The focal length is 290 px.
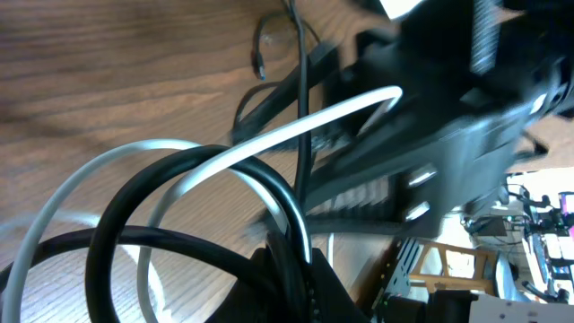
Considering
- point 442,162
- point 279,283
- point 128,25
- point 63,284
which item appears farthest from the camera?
point 128,25

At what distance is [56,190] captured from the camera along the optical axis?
8.29 inches

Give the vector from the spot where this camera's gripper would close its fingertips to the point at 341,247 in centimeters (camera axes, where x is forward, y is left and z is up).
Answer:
(35.9, -8.2, -9.9)

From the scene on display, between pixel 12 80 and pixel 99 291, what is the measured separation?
0.208 m

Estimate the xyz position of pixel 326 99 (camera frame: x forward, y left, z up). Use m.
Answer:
(0.170, -0.021, 0.036)

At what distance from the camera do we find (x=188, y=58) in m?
0.302

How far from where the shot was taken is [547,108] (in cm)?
14.3

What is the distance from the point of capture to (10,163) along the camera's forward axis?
195 mm

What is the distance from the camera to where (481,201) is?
0.433 ft

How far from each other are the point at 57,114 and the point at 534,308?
0.506 metres

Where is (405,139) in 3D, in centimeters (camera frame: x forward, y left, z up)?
(10.6, -4.2, 0.8)

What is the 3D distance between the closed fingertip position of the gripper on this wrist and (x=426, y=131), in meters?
0.068

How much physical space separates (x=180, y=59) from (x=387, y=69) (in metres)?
0.232

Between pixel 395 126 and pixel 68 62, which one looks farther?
pixel 68 62

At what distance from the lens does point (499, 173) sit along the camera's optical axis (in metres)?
0.126

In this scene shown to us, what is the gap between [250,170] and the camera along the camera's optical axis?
0.286ft

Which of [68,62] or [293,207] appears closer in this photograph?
[293,207]

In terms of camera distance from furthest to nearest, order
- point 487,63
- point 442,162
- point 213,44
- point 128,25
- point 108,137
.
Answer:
1. point 213,44
2. point 128,25
3. point 108,137
4. point 487,63
5. point 442,162

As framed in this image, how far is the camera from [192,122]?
296mm

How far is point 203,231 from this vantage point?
291 mm

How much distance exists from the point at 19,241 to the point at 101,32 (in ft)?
0.565

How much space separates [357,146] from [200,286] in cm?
24.0

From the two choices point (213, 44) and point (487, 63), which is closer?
point (487, 63)

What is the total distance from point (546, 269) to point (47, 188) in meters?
2.664

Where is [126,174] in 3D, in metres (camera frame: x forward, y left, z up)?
(0.246, 0.138, -0.011)

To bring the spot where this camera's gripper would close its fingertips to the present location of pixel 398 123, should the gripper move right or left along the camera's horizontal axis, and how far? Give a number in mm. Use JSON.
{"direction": "right", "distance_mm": 43}

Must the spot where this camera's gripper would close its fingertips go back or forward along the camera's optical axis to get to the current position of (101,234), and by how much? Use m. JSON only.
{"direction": "back", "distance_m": 0.018}
